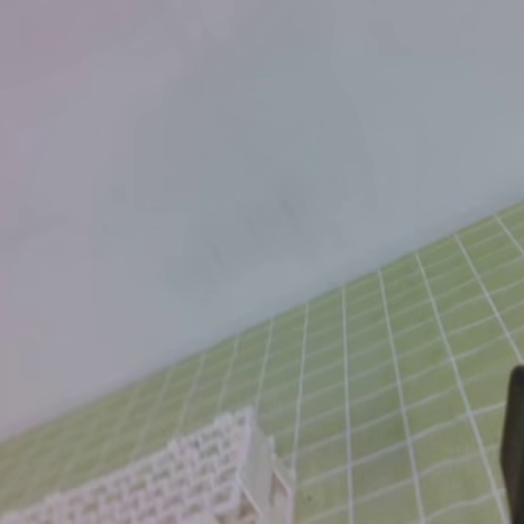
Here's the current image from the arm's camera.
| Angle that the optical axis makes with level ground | 16 degrees |
